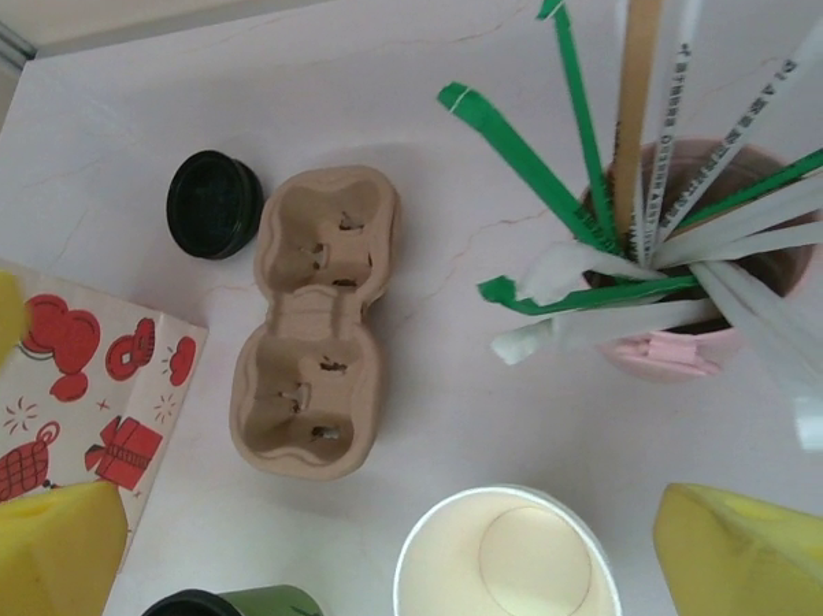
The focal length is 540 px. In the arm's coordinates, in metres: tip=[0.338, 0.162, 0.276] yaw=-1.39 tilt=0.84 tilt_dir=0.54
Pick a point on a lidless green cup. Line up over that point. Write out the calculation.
Lidless green cup: pixel (508, 572)
Where the gripper would land: (512, 499)
Gap right in the picture ≈ -0.022 m
Gap up in the picture ≈ -0.041 m
Picture right, in the arm's axes = (cos(yaw), sin(yaw)) = (cos(-1.39), sin(-1.39)) = (0.180, -0.984)
Picture up, in the arm's axes = (-sin(yaw), cos(yaw)) = (0.984, 0.180)
Move = gap right · picture right + gap up · picture up = -0.022 · (0.180, -0.984) + (-0.041) · (0.984, 0.180) = (-0.044, 0.014) m
New position = tip + move = (0.338, 0.162) + (-0.044, 0.014) = (0.294, 0.176) m
Distance to move = √((-0.044)² + 0.014²) = 0.046 m
Already lined up (within 0.02 m)? 0.046 ≥ 0.02, so no
